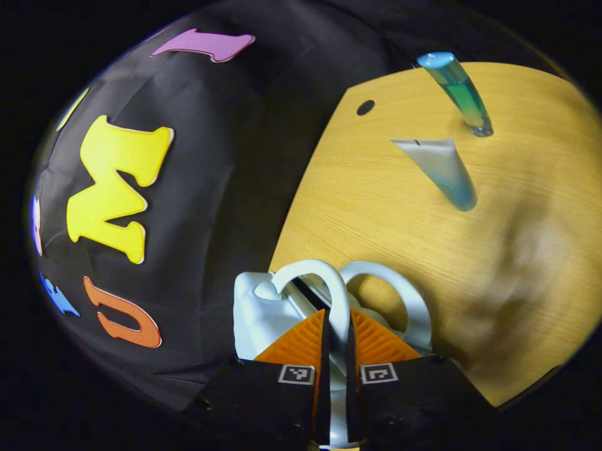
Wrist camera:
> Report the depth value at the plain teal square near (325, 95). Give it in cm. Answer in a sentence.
I can't answer that: there isn't a plain teal square in the photo.
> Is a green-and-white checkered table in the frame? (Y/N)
N.
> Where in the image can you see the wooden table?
(378, 207)
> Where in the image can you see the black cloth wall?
(221, 156)
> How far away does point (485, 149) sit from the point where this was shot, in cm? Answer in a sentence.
From the lens, point (485, 149) is about 14.2 centimetres away.
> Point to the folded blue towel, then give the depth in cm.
I can't see the folded blue towel here.
